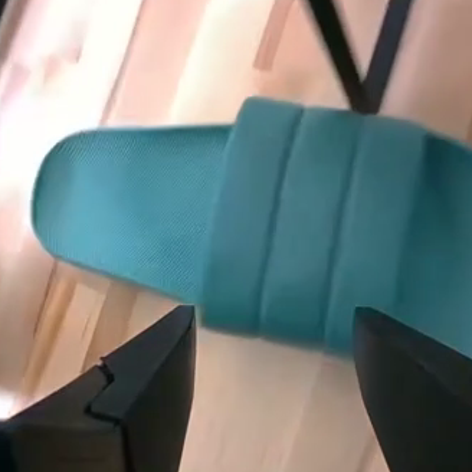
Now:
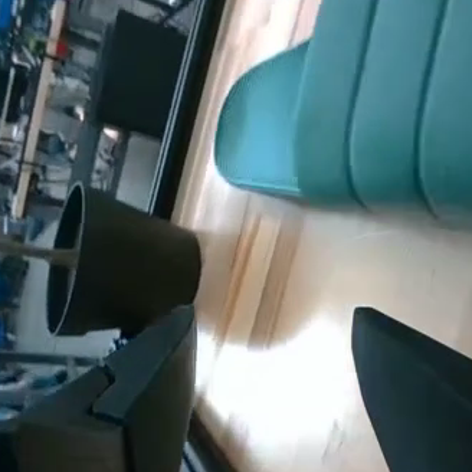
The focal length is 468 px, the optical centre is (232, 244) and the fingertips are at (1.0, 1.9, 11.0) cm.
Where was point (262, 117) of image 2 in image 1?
[94, 189]
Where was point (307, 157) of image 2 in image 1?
[217, 279]
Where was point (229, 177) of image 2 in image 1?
[51, 249]
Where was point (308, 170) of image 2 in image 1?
[215, 290]
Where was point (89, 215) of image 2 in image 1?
out of view
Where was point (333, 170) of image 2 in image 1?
[241, 295]
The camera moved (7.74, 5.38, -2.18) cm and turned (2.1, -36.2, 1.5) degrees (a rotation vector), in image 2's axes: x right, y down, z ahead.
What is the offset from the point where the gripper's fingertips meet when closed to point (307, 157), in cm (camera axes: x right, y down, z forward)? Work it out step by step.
Same point in image 1: (217, 279)
Lens distortion: small
Corrected for the turn = (217, 279) rotated by (-2.1, 36.2, -1.5) degrees = (554, 302)
Parallax in x = 554 - 307 = 247 px
Pixels from centre = 554 - 232 = 322 px
Depth = (focal length × move right - pixels from centre × move ahead) / parallax = (468 × 7.74 - 322 × (-2.18)) / 247 = (3622.32 - (-701.96)) / 247 = 4324.28 / 247 = 17.5 cm
Right of the camera = (x - centre x) × depth / focal length = (307 - 232) × 17.5 / 468 = 2.8 cm
Down from the camera = (y - centre y) × depth / focal length = (157 - 244) × 17.5 / 468 = -3.3 cm
From the fingertips = (right, down, depth) - fingertips = (2.8, -3.3, 17.5) - (1.0, 1.9, 11.0) = (1.8, -5.2, 6.5) cm
If I closed now, would that point be between the fingertips? no
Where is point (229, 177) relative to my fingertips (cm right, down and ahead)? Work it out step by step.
Same point in image 1: (51, 249)
Lens distortion: small
Corrected for the turn = (51, 249) rotated by (-2.1, 36.2, -1.5) degrees = (358, 267)
Parallax in x = 358 - 229 = 129 px
Pixels from centre = 358 - 232 = 126 px
Depth = (focal length × move right - pixels from centre × move ahead) / parallax = (468 × 7.74 - 126 × (-2.18)) / 129 = (3622.32 - (-274.68)) / 129 = 3897 / 129 = 30.2 cm
Right of the camera = (x - centre x) × depth / focal length = (229 - 232) × 30.2 / 468 = -0.2 cm
Down from the camera = (y - centre y) × depth / focal length = (177 - 244) × 30.2 / 468 = -4.3 cm
From the fingertips = (right, down, depth) - fingertips = (-0.2, -4.3, 30.2) - (1.0, 1.9, 11.0) = (-1.2, -6.2, 19.2) cm
If I closed now, would that point be between the fingertips? no
